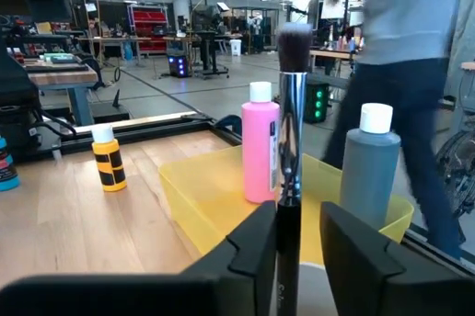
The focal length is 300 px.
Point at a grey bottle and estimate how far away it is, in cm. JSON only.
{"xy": [371, 152], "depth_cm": 21.9}
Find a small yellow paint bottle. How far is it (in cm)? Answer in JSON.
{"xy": [105, 145], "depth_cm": 42.2}
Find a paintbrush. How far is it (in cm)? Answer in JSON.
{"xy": [294, 35], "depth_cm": 8.3}
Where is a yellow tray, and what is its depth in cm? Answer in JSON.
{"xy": [202, 179], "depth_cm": 42.2}
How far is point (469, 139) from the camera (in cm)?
163.5
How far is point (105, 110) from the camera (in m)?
2.235
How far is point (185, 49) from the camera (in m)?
5.587
